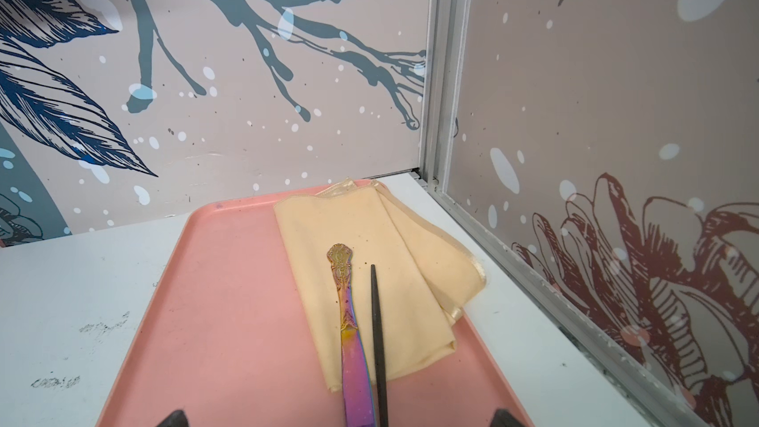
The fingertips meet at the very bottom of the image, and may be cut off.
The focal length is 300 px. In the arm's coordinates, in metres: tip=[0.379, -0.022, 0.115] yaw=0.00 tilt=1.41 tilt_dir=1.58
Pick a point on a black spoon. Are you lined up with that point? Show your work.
Black spoon: pixel (379, 342)
Where the gripper would land, going straight down: below the image
Offset right in the image ≈ 0.025 m
Offset up in the image ≈ 0.103 m
Image right, in the arm's axes = (cos(yaw), sin(yaw)) = (cos(0.00), sin(0.00)) = (1.000, 0.000)
Image up, in the arm's axes = (-sin(yaw), cos(yaw)) = (0.000, 1.000)
Move = offset right · image right + offset up · image up = 0.025 · (1.000, 0.000) + 0.103 · (0.000, 1.000) = (0.025, 0.103) m
Goal = tip + move = (0.379, -0.022) + (0.025, 0.103) = (0.404, 0.081) m
Distance to move = √(0.025² + 0.103²) = 0.106 m
Lined up (within 0.02 m)? 0.106 ≥ 0.02, so no
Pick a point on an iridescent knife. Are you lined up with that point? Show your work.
Iridescent knife: pixel (356, 384)
Where the gripper would land, going straight down: below the image
Offset right in the image ≈ 0.006 m
Offset up in the image ≈ 0.072 m
Image right, in the arm's axes = (cos(yaw), sin(yaw)) = (cos(0.00), sin(0.00)) = (1.000, 0.000)
Image up, in the arm's axes = (-sin(yaw), cos(yaw)) = (0.000, 1.000)
Move = offset right · image right + offset up · image up = 0.006 · (1.000, 0.000) + 0.072 · (0.000, 1.000) = (0.006, 0.072) m
Goal = tip + move = (0.379, -0.022) + (0.006, 0.072) = (0.385, 0.050) m
Distance to move = √(0.006² + 0.072²) = 0.072 m
Lined up (within 0.02 m)? 0.072 ≥ 0.02, so no
